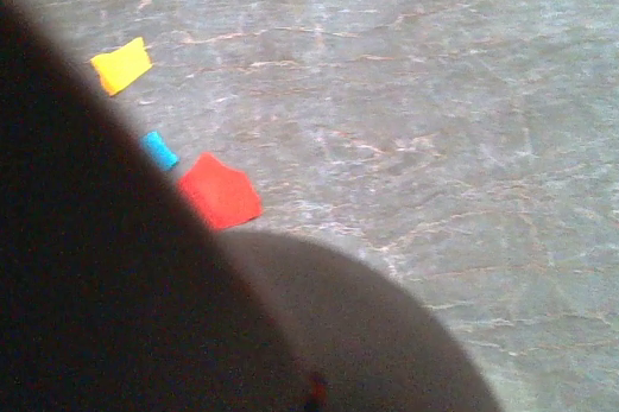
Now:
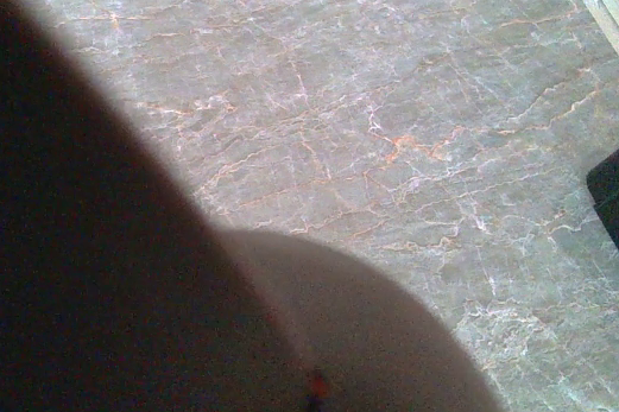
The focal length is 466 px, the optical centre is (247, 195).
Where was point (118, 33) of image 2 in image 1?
[320, 49]
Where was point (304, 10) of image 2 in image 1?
[541, 48]
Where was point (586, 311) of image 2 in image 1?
out of view
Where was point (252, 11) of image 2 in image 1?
[475, 42]
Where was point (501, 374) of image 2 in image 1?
out of view
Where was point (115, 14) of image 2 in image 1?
[320, 28]
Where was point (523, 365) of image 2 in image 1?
out of view
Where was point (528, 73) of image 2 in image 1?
out of view
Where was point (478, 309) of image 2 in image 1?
out of view
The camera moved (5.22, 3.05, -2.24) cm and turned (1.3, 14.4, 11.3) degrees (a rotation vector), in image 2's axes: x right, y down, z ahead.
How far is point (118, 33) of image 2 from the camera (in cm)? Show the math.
Same point in image 1: (320, 49)
Lens distortion: small
With the camera's turn undone = (320, 49) rotated by (-1.3, -14.4, -11.3) degrees = (174, 61)
Parallax in x = 174 − 118 = 56 px
Pixels from centre = 174 − 247 = -73 px
Depth = (focal length × move right − pixels from centre × move ahead) ÷ parallax = (466 × 5.22 − (-73) × (-2.24)) ÷ 56 = (2432.52 − 163.52) ÷ 56 = 2269 ÷ 56 = 40.5 cm
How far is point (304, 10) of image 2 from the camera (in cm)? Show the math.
Same point in image 1: (541, 48)
Lens distortion: small
With the camera's turn undone = (541, 48) rotated by (-1.3, -14.4, -11.3) degrees = (368, 36)
Parallax in x = 368 − 304 = 64 px
Pixels from centre = 368 − 247 = 121 px
Depth = (focal length × move right − pixels from centre × move ahead) ÷ parallax = (466 × 5.22 − 121 × (-2.24)) ÷ 64 = (2432.52 − (-271.04)) ÷ 64 = 2703.56 ÷ 64 = 42.2 cm
